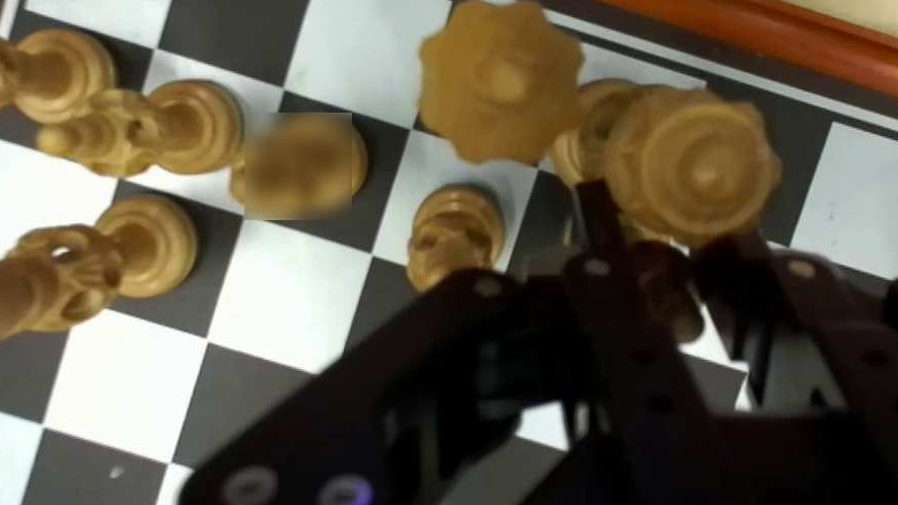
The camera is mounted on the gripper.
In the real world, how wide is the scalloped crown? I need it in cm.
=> 2.4
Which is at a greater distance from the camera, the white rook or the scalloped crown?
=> white rook
